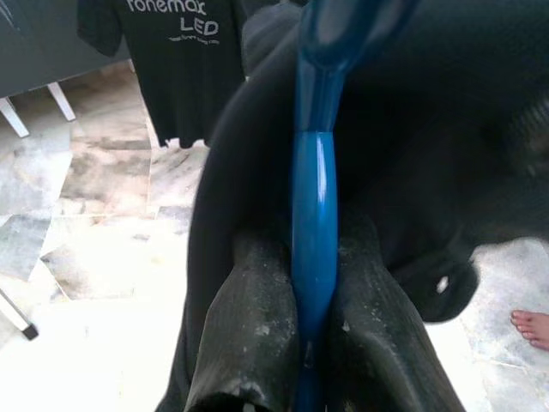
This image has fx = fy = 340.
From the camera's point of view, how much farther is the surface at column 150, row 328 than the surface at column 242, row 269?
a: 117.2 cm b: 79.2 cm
b: 79.2 cm
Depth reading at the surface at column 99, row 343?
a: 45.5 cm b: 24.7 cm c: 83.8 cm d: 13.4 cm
c: 83.8 cm
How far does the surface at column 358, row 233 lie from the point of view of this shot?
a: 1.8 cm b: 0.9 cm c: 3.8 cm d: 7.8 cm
d: 7.8 cm
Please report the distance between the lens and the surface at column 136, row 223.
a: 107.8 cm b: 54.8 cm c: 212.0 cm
a: 107.8 cm
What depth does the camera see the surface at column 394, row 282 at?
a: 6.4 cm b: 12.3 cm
a: 6.4 cm
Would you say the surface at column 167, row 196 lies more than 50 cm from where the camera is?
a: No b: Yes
b: Yes
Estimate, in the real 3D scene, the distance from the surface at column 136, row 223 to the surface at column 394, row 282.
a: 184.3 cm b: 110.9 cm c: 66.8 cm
b: 110.9 cm
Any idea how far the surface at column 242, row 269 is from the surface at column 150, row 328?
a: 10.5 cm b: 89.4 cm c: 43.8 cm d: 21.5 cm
b: 89.4 cm
